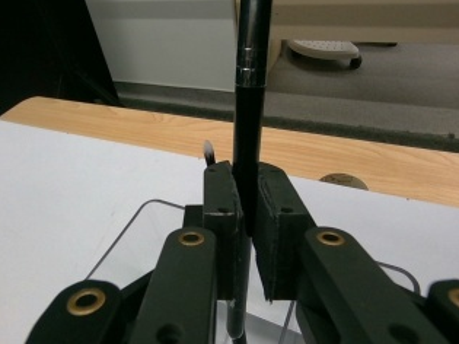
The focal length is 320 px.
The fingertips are 5.7 inches off the tabletop.
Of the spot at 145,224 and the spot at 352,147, the spot at 145,224 is higher.
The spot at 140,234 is 3.8 inches above the tabletop.
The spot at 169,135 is 0.0 inches above the tabletop.
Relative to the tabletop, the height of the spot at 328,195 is 0.6 inches.
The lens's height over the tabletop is 8.7 inches.
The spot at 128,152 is 0.6 inches above the tabletop.
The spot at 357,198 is 0.6 inches above the tabletop.
